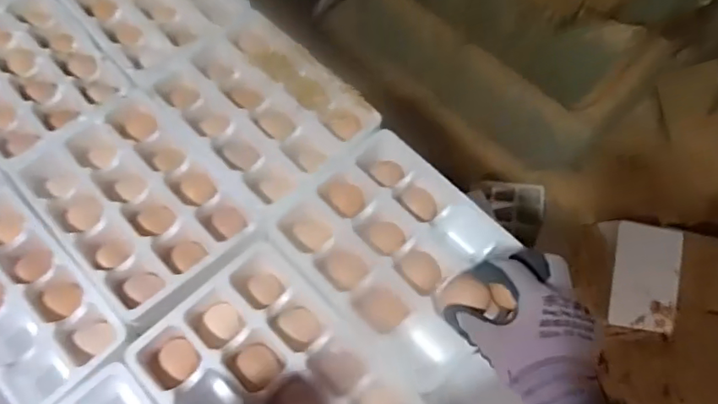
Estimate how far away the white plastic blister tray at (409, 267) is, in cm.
57.1
